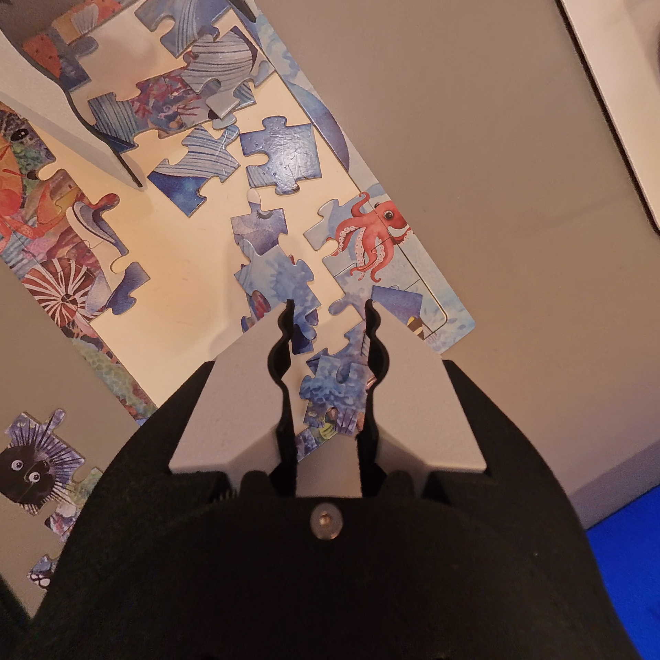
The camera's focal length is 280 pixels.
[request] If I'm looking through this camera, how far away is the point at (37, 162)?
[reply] 16.7 centimeters.
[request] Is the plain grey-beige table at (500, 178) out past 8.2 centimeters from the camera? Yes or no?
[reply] Yes.
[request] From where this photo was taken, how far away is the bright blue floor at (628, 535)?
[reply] 18.2 centimeters.
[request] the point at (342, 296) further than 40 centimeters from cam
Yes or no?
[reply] No.
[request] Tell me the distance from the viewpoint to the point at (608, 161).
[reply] 19.1 centimeters.
